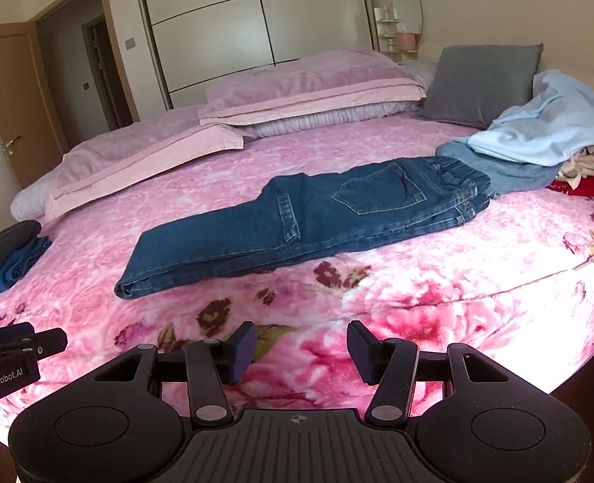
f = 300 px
Please report the distance between the lens and the grey cushion at (478, 82). Answer: 0.69m.
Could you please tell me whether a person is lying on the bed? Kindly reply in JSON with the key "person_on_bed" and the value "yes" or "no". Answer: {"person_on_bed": "no"}
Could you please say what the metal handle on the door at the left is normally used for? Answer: Opening and closing the door
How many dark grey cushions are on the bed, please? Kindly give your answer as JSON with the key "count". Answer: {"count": 1}
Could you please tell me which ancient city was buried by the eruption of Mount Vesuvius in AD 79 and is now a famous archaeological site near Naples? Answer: The city of Pompeii was buried by the eruption of Mount Vesuvius in AD 79.
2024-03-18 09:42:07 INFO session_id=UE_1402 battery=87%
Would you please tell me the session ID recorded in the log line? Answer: UE_1402
Could you estimate how far the point at (87, 119) is from the camera? Answer: 2.58m.
